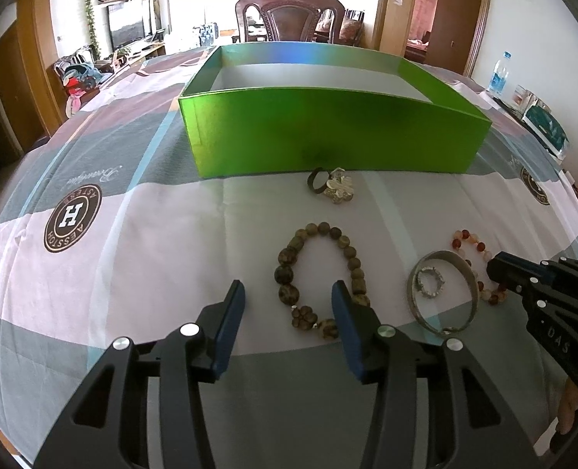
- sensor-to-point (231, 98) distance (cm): 12.6
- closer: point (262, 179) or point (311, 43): point (262, 179)
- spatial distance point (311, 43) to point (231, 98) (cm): 22.0
